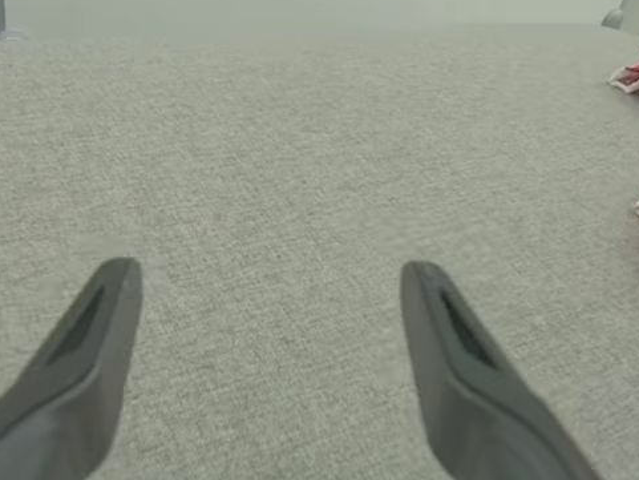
[request] Estimate how far from the lens the surface at <142, 137> is. I need it in mm. Leave out the unit.
[reply] 254
[request] Relative to the camera, is the surface at <326, 55> nearer than the surface at <283, 399>?
[reply] No.
[request] How far does the camera sit from the surface at <621, 263> (mm)? Leave out the unit.
[reply] 263
[request] Can you tell how far the surface at <559, 398> is from the camera (mm)? Leave out the unit.
[reply] 200
[request] Which one is more in the foreground, the surface at <575, 77> or the surface at <206, 157>?
[reply] surface at <206, 157>
[request] How far apart are the surface at <559, 398> and the surface at <326, 55> in real space, point to point (mm)? Leave out the unit.
[reply] 239
[request] How long would a straight line from the surface at <621, 263> to the surface at <575, 77> be (mm)? Leave out the unit.
[reply] 204
